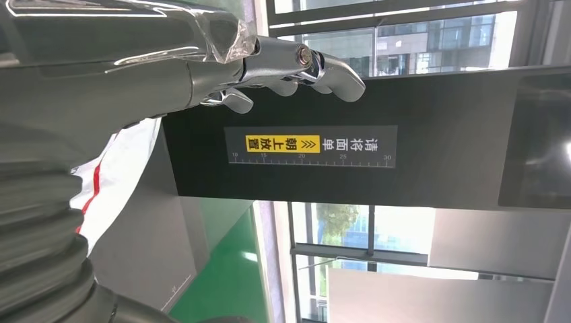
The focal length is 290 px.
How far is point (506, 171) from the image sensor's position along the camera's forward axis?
305mm

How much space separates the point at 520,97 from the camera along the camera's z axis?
28.1 cm

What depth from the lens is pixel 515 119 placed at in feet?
0.944

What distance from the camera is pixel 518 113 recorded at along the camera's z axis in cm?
28.6

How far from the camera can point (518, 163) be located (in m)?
0.300

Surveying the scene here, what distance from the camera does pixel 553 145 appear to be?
28.9 centimetres

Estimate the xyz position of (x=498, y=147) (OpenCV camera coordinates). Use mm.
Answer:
(221, -17, 299)

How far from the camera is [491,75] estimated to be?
281 millimetres

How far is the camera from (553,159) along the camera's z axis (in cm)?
29.3

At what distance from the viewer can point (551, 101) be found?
27.8 cm
